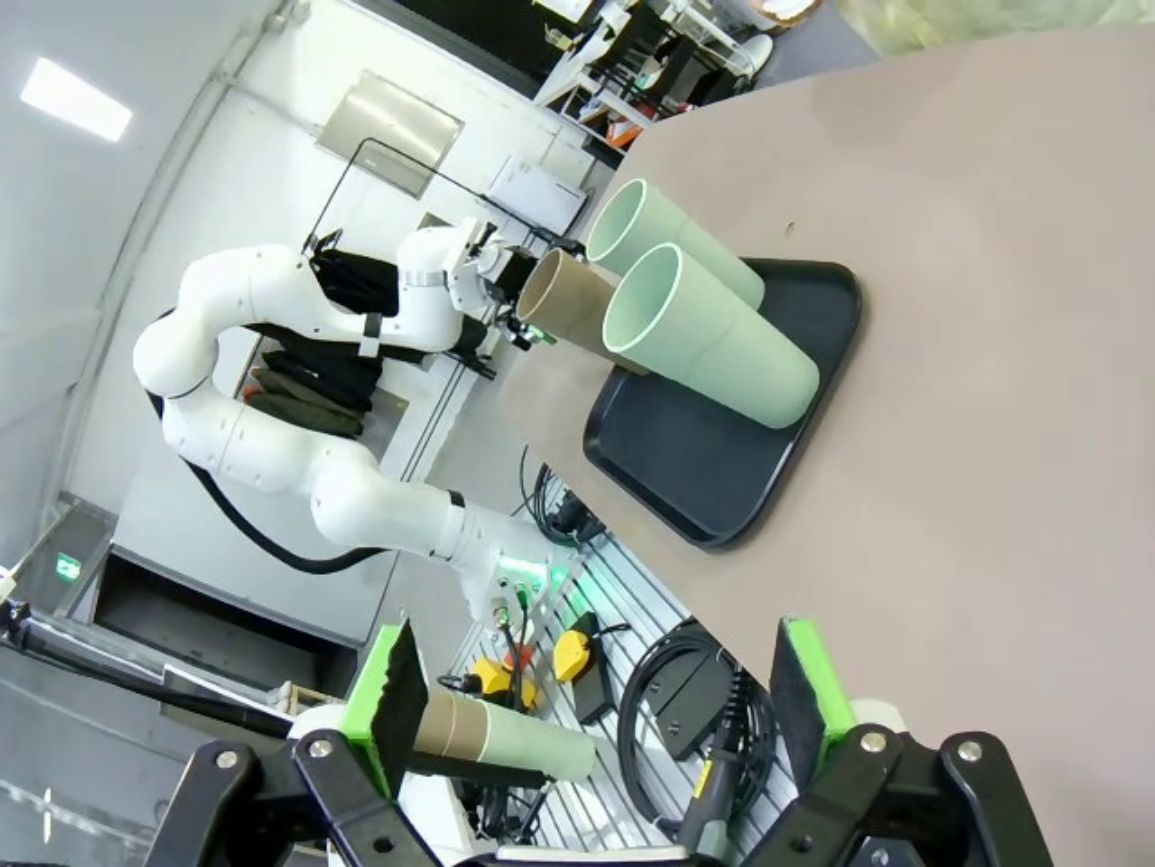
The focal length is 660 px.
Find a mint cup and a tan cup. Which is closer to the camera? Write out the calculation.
Mint cup: pixel (675, 320), depth ~ 41.8 cm
Tan cup: pixel (563, 302), depth ~ 63.0 cm
Compare the depths: 41.8 < 63.0
Closer: mint cup
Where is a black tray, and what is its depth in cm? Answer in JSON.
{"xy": [692, 459], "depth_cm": 59.8}
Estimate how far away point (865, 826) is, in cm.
8.6
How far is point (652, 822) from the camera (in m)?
0.63
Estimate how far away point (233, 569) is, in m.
4.08
